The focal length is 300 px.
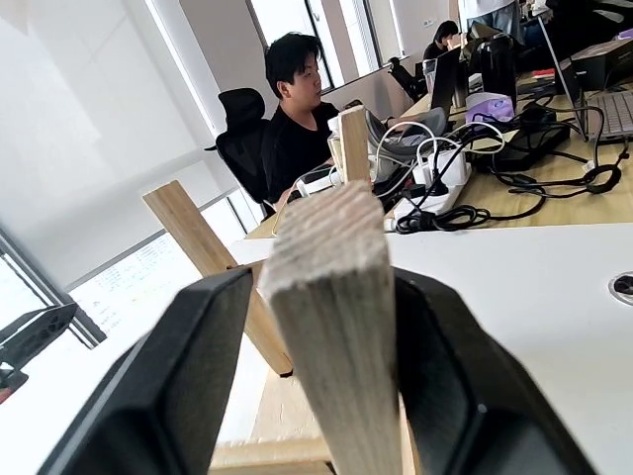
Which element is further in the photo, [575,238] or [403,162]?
[403,162]

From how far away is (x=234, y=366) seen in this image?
8.7 centimetres

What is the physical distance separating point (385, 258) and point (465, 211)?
1.619 feet

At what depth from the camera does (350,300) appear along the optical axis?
0.066 m

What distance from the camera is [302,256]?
0.071 m

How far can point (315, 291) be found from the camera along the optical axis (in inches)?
2.56

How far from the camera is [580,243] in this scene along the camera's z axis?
353 mm

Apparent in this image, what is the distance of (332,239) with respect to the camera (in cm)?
7.4

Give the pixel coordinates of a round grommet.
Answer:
(623, 288)

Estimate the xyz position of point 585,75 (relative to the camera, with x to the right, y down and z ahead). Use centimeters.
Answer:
(79.0, -52.5, 86.6)

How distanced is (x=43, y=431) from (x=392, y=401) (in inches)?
22.57

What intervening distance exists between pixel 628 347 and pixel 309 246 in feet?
1.021

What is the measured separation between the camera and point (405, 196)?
593mm

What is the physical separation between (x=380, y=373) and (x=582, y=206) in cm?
51.4

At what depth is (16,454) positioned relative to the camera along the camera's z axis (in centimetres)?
39.9

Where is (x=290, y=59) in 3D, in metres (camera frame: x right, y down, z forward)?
(-0.092, -0.699, 1.079)

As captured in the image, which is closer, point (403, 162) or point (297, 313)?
point (297, 313)

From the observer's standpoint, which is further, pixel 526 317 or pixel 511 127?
pixel 511 127
